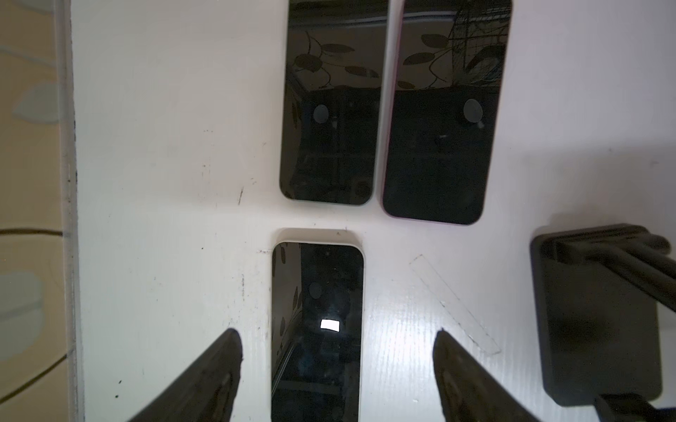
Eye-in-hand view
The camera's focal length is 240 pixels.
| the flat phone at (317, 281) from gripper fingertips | 3 in |
